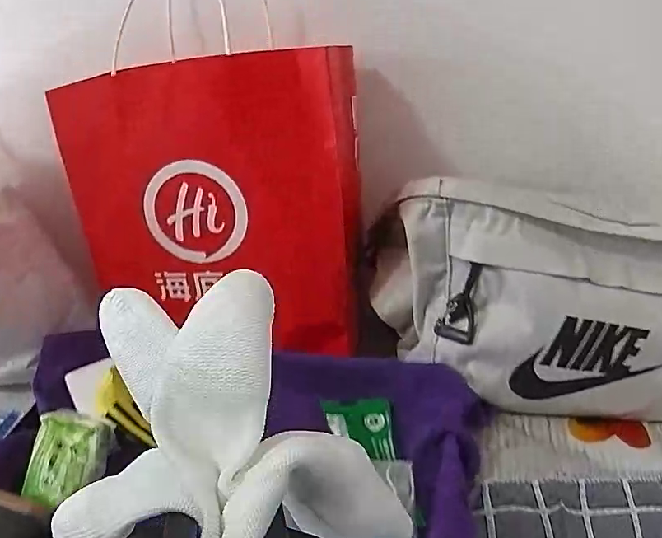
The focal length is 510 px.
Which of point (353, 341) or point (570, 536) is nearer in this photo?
point (570, 536)

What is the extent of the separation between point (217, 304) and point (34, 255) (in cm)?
37.7

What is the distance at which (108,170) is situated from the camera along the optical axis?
0.374 metres

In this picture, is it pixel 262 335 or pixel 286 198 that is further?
pixel 286 198

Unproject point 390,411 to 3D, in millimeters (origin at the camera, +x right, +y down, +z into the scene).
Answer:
(49, 109, 387)

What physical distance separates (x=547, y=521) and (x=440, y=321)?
6.73 inches

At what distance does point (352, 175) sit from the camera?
410 mm

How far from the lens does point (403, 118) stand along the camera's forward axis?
0.454m

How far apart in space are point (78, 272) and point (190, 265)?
0.498ft

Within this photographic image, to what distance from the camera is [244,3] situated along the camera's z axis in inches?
16.51

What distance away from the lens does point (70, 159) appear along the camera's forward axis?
37.4 centimetres

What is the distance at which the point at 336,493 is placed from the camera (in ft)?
0.383

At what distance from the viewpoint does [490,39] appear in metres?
0.416

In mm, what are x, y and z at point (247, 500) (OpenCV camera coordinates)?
(-16, 47, 95)

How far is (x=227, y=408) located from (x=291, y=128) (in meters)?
0.270

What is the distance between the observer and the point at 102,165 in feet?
1.221

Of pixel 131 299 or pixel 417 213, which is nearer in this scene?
pixel 131 299

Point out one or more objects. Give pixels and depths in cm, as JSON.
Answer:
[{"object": "white glove", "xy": [207, 395], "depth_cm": 11.1}]
